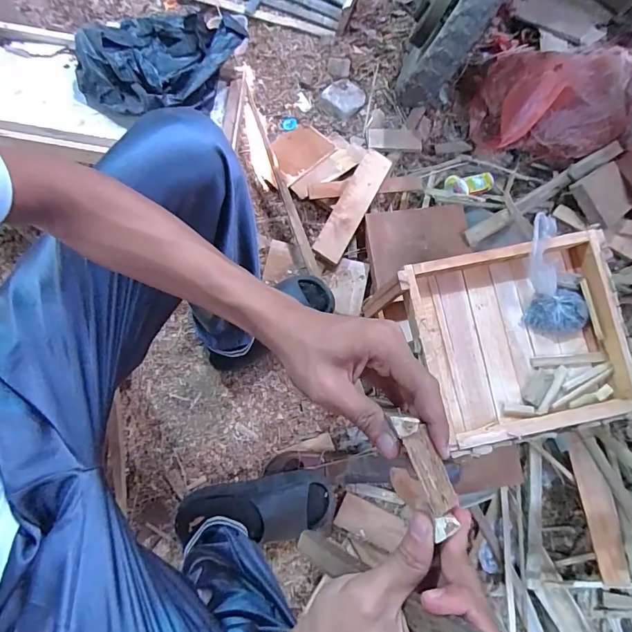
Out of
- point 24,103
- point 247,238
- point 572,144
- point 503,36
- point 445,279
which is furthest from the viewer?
point 503,36

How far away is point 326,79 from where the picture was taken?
93.8 centimetres

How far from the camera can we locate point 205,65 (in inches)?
23.62

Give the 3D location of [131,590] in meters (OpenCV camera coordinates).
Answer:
(-0.165, 0.246, 0.367)

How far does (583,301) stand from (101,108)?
73.0cm

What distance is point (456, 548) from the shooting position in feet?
0.76

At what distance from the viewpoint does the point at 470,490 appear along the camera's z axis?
716 millimetres

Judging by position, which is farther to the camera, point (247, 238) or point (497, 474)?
point (497, 474)

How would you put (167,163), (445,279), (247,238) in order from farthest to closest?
(445,279) > (247,238) > (167,163)

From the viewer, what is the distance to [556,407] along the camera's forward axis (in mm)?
518

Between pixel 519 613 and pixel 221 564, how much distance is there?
56.4cm

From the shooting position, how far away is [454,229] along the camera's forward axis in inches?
32.05

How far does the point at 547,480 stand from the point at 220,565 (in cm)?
62.5

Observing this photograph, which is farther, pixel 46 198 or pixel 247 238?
pixel 247 238

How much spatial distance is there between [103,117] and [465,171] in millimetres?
711

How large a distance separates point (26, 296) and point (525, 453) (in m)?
0.83

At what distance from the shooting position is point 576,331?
54.4 centimetres

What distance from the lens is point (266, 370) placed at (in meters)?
0.80

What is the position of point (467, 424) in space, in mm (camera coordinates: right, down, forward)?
(192, 137, 520)

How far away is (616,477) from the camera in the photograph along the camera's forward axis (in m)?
0.75

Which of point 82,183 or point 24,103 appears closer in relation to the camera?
point 82,183

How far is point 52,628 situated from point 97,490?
0.355ft

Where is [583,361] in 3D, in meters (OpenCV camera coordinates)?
(0.348, 0.059, 0.534)
